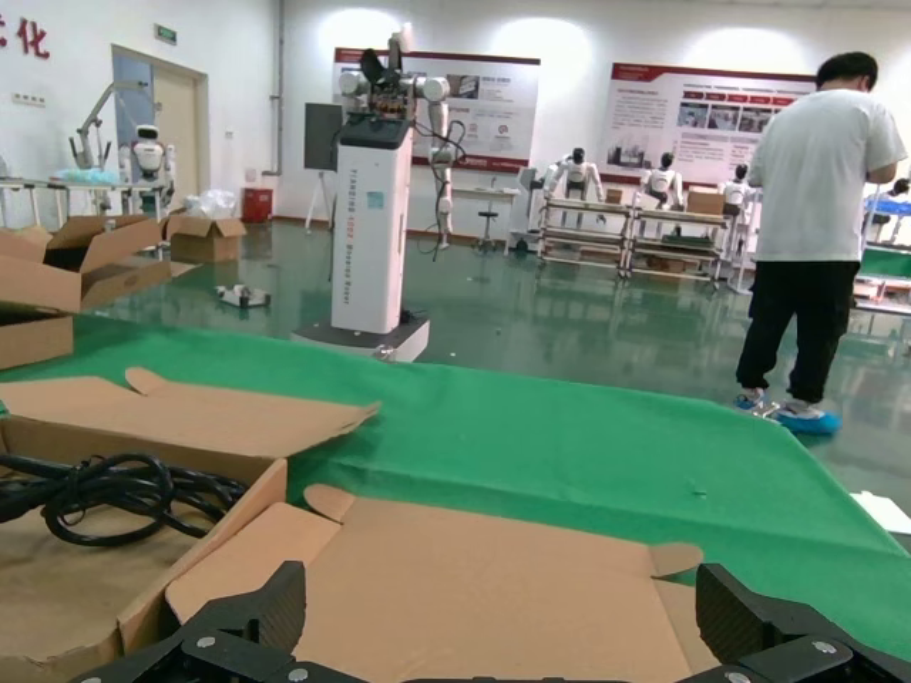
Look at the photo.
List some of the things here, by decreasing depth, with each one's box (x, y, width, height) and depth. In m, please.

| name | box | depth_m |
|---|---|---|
| red box | [242, 188, 31, 35] | 7.109 |
| metal rack | [538, 198, 191, 91] | 6.748 |
| red and white poster | [333, 48, 208, 124] | 6.725 |
| white robot | [545, 148, 60, 80] | 6.490 |
| white robot | [642, 152, 41, 57] | 6.404 |
| red and white poster | [606, 64, 210, 121] | 6.328 |
| open cardboard box | [686, 188, 39, 28] | 6.257 |
| white robot | [719, 164, 37, 92] | 6.107 |
| green exit sign | [155, 24, 23, 22] | 5.873 |
| white plastic bag | [184, 189, 52, 30] | 5.774 |
| open cardboard box | [165, 213, 81, 50] | 5.504 |
| white robot | [118, 125, 59, 81] | 5.498 |
| metal rack | [0, 178, 165, 50] | 4.678 |
| white robot | [293, 24, 171, 337] | 2.588 |
| open cardboard box | [0, 216, 169, 153] | 0.663 |
| black cable | [0, 454, 248, 94] | 0.362 |
| open cardboard box | [167, 485, 550, 198] | 0.348 |
| open cardboard box | [0, 369, 377, 314] | 0.327 |

